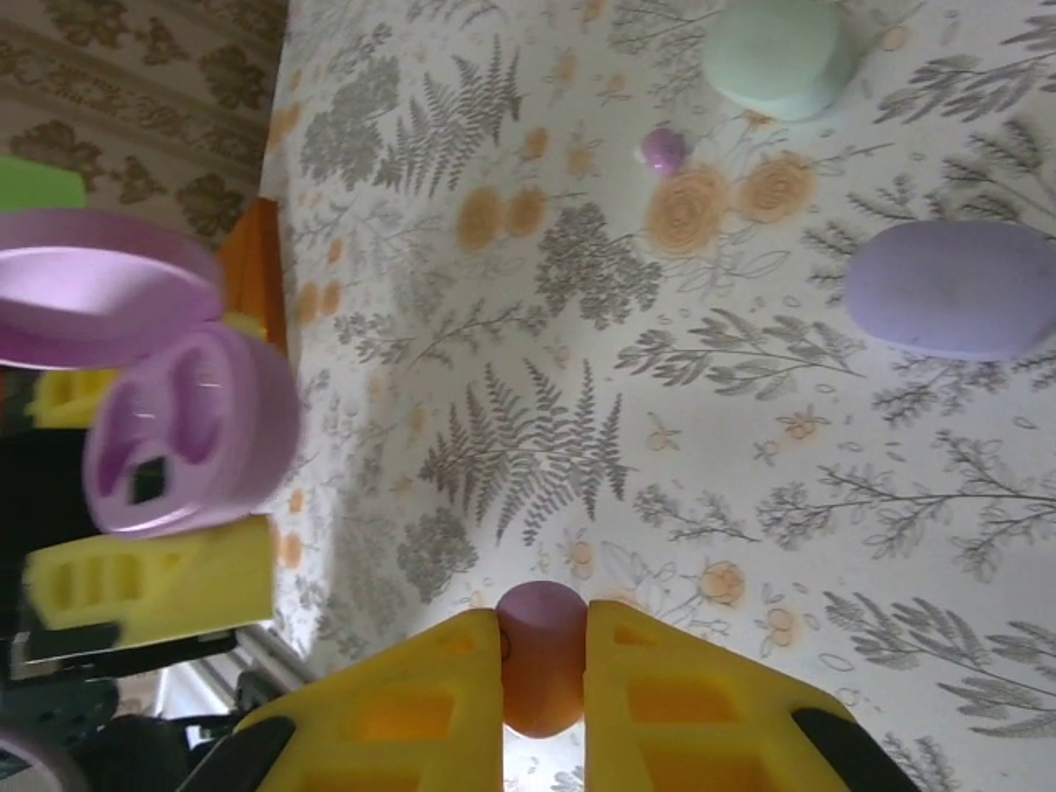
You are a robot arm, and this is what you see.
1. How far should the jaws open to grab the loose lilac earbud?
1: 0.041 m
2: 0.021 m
2: 0.021 m
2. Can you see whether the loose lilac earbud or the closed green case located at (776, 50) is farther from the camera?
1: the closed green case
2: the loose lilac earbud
2: the loose lilac earbud
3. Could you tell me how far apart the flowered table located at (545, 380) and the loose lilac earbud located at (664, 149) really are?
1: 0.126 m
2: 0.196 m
1: 0.126 m
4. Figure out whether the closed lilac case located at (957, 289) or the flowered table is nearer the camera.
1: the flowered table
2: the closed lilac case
2: the closed lilac case
